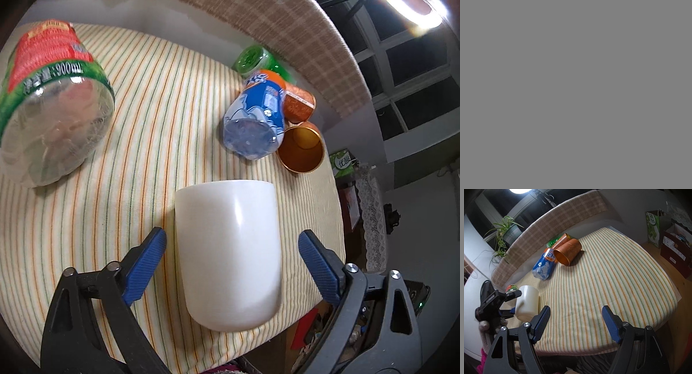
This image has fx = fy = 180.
> Depth reading at the green bottle at column 253, row 61? Tell me briefly.
239 millimeters.
> Please tell me whether the plain white cup at column 228, row 250 or the blue bottle at column 255, row 120 is farther from the camera. Answer in a sentence.
The blue bottle is further away.
> Okay, the open copper cup at column 299, row 151 versus the spot at column 178, row 194: which one's closer to the camera? Answer in a sentence.
I'd say the spot at column 178, row 194.
> Is the spot at column 179, row 292 further back in the scene than the orange can at column 298, row 103?
no
> What is the distance between the camera and the spot at column 299, row 87? Tell me briefly.
Maybe 261 millimeters.
> Which one is deeper in the image, the spot at column 367, row 194 or the spot at column 142, row 244? Answer in a sentence.
The spot at column 367, row 194 is the farther one.
> Guess how far the spot at column 169, row 87 is from the lens. Answer in a sentence.
I'd estimate 169 millimeters.
> how far is it the open copper cup at column 299, row 151 to the blue bottle at column 255, row 120
Tell me briefly.
Close to 154 millimeters.
